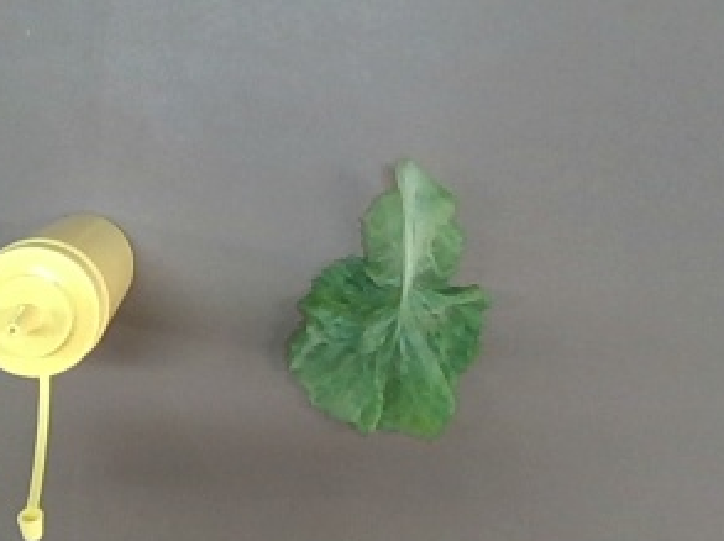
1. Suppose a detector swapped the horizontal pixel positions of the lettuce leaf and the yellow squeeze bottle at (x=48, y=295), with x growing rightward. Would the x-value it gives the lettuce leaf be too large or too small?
too small
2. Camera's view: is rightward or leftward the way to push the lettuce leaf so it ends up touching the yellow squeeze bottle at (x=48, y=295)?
leftward
